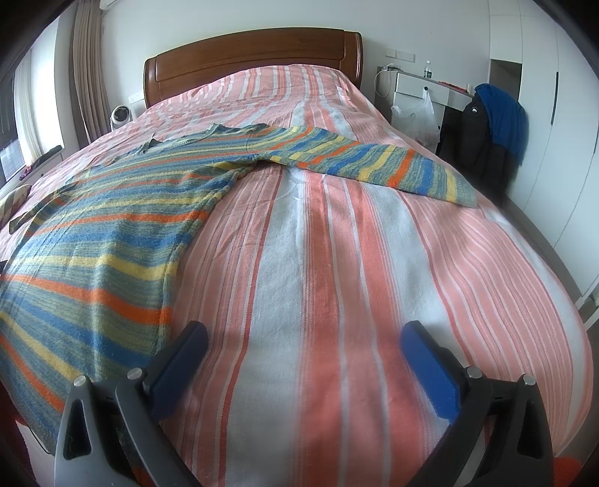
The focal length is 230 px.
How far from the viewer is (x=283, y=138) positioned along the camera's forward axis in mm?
332

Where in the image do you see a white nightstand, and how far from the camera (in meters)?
[420,85], 1.205 meters

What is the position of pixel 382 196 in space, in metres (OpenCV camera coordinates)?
(0.075, -0.052, 0.199)

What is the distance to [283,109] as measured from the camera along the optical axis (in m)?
0.606

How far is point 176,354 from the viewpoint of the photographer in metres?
0.072

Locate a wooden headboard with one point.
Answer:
[255,53]

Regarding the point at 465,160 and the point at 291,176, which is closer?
the point at 291,176

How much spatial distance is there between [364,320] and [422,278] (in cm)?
5.2

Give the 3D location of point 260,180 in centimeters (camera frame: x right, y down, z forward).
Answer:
(-4.1, -7.5, 22.5)

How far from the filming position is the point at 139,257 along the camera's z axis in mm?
133

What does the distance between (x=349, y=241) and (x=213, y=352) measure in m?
0.111

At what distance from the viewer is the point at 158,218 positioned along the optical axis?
0.167 metres

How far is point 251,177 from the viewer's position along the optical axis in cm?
23.2

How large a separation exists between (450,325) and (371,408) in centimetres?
6.6

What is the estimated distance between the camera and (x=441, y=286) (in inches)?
4.95

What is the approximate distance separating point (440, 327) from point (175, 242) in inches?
6.94

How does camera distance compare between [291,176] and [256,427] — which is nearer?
[256,427]

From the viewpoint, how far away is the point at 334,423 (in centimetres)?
7.5

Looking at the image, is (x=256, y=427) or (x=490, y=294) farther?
(x=490, y=294)
